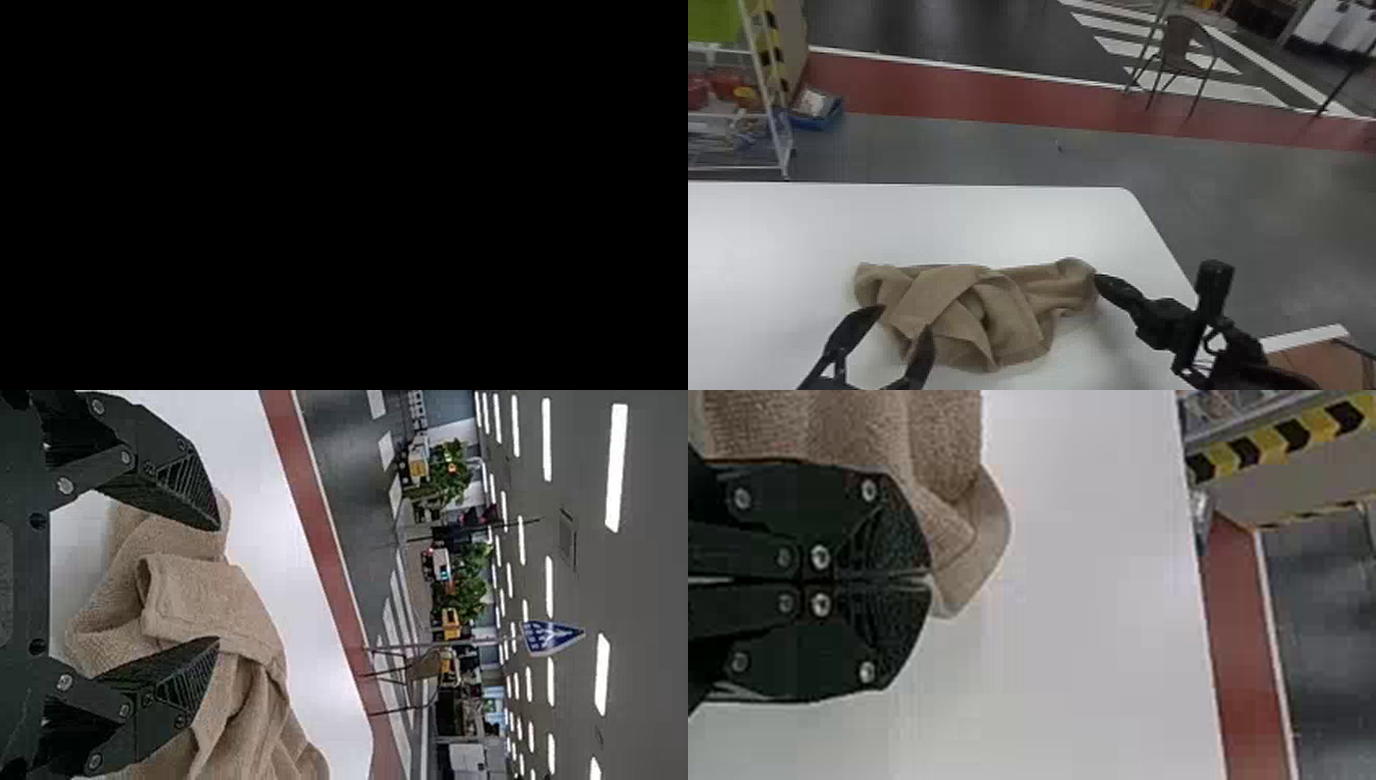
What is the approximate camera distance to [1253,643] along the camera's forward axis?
2747mm

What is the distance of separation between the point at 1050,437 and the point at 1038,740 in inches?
7.04

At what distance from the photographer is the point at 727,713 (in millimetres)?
210

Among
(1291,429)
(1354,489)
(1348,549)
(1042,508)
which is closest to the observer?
(1042,508)

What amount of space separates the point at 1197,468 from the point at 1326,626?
2.017 metres

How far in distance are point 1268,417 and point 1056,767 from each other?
2.114 metres

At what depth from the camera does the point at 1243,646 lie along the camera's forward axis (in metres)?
2.615

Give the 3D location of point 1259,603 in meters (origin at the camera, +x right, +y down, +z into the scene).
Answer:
(1.112, 0.092, 2.915)

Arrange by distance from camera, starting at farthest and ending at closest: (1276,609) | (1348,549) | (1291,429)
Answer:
(1348,549), (1276,609), (1291,429)

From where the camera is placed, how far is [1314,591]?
12.363ft

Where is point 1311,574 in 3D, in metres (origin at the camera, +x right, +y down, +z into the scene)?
(1.795, -0.063, 3.778)

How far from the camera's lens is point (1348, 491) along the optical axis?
2525 millimetres

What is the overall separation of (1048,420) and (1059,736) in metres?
0.185

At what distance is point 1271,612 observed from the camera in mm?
3017

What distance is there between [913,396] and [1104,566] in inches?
6.16

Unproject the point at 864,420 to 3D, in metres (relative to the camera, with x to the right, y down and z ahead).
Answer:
(-0.063, -0.063, 0.251)

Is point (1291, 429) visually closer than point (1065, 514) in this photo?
No

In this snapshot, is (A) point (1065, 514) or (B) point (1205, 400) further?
(B) point (1205, 400)

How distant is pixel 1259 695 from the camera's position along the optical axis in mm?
2648

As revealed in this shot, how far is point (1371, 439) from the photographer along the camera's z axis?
2.125 metres

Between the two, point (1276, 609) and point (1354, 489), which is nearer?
point (1354, 489)

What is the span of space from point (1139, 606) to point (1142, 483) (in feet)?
0.323

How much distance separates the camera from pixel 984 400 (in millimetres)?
338
